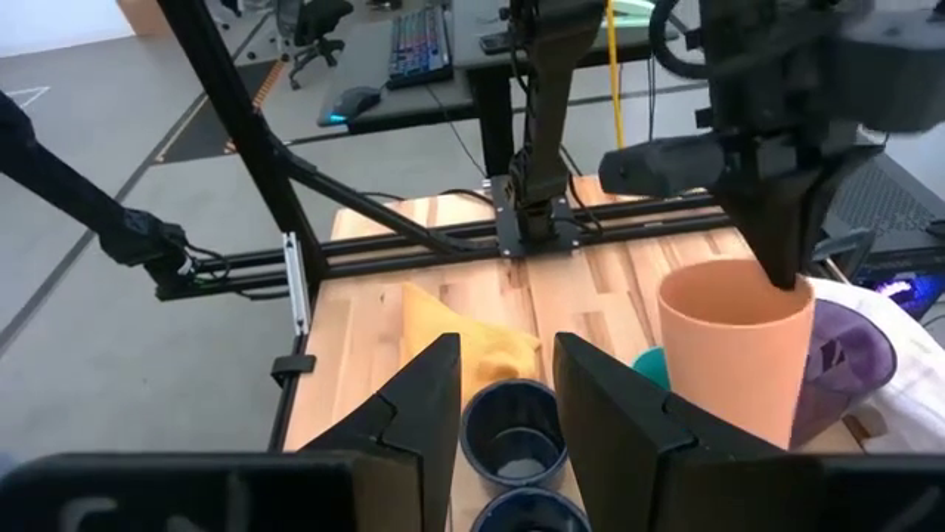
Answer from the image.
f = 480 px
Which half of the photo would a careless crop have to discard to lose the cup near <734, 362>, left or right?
Right
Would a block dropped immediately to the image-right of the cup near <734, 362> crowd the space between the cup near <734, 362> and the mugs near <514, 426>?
No
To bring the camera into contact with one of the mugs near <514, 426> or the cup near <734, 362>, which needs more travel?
The mugs
